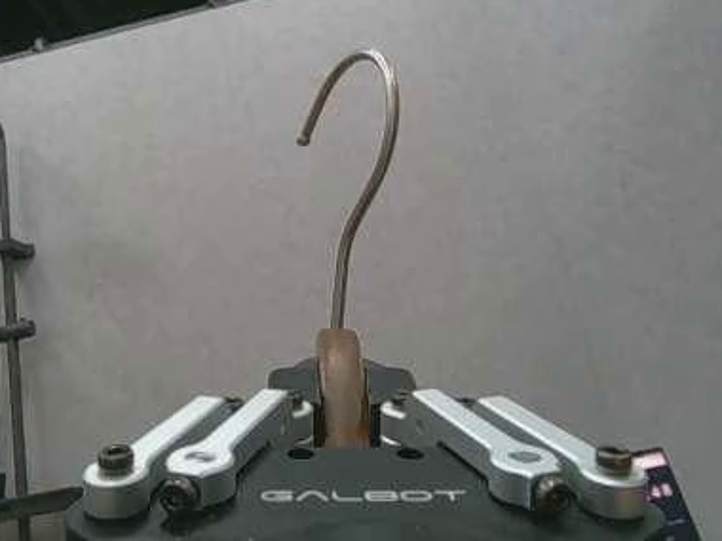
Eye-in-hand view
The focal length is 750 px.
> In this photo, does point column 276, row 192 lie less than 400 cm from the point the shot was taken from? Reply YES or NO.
YES
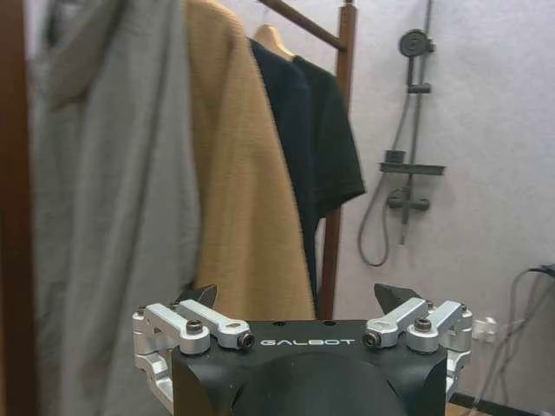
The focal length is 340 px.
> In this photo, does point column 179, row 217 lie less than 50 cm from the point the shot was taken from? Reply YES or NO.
YES
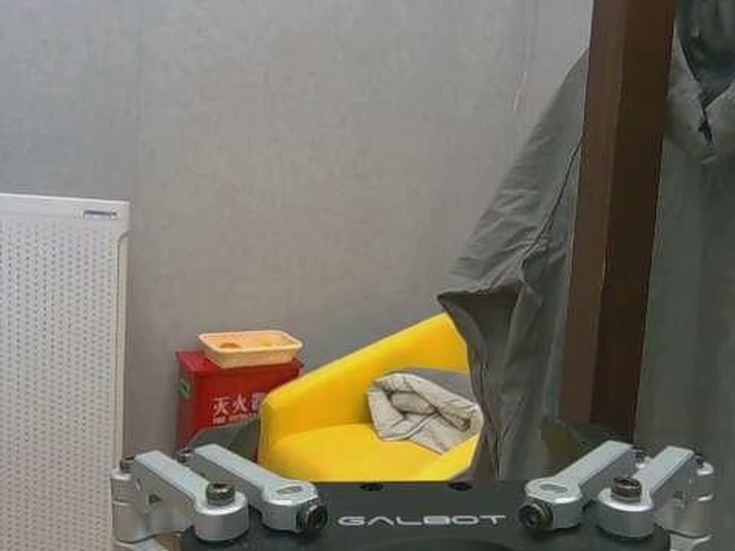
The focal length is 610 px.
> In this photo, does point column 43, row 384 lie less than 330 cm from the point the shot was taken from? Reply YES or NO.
YES
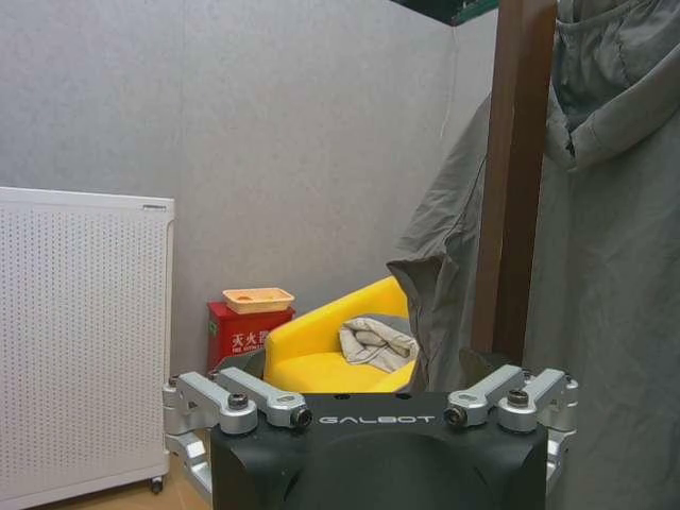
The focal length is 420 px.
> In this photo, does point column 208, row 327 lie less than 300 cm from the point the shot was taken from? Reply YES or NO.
YES
